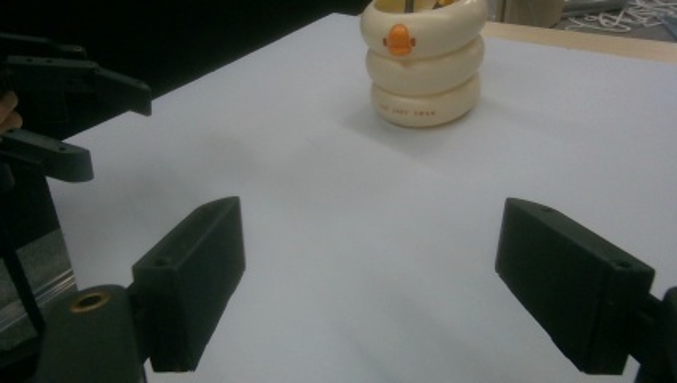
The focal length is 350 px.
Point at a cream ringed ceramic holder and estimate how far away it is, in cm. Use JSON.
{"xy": [423, 43], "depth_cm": 26.0}
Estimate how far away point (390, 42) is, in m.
0.263
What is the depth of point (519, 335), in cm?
17.5
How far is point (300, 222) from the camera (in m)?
0.262
